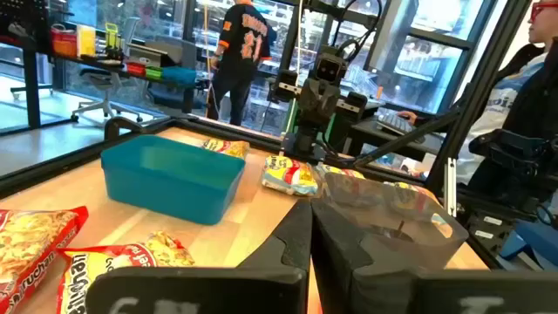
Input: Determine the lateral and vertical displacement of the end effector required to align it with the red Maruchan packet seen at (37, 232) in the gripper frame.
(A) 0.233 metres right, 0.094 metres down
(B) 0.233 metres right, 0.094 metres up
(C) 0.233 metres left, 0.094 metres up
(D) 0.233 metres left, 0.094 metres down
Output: (D)
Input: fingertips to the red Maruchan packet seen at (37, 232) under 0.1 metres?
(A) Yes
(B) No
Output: (B)
